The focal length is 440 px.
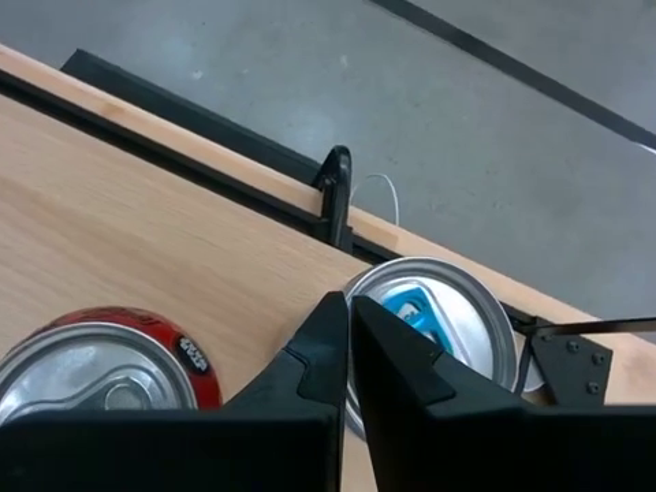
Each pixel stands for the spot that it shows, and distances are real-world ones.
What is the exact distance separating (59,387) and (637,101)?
1.884 metres

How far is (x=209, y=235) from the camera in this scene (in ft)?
0.801

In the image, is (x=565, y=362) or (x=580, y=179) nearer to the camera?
(x=565, y=362)

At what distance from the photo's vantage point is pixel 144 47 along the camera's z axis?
3.834 ft

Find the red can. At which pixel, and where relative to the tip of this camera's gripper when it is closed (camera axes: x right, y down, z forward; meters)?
(86, 398), offset (-0.066, 0.020, -0.003)

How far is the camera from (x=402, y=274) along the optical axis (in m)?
0.221

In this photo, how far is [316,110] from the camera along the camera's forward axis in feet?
4.056

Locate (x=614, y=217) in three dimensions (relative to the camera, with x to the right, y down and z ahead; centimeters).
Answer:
(87.7, -8.6, 137.6)

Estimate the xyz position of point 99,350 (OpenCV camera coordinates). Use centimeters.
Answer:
(-5.8, 2.6, 11.0)

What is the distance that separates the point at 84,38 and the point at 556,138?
1401 millimetres

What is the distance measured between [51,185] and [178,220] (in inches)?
2.71

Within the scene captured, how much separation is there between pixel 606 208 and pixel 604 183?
8.2cm

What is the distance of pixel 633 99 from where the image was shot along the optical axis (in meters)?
1.523

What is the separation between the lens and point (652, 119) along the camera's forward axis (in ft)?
4.990

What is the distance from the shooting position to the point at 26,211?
22.5cm

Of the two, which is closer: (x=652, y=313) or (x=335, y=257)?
(x=335, y=257)

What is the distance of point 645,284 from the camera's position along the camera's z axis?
4.407ft
